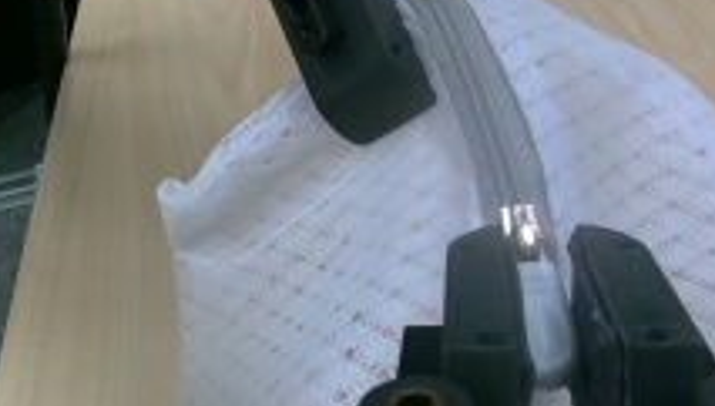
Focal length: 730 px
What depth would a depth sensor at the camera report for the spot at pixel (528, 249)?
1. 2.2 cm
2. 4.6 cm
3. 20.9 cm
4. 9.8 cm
4.

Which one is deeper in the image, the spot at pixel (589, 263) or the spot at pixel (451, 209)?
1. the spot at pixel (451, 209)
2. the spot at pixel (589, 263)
1.

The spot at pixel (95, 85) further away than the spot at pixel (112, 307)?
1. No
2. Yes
2.

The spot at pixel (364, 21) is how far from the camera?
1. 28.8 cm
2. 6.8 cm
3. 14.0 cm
3.

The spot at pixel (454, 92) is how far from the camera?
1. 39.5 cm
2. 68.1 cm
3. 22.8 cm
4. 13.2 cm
4.

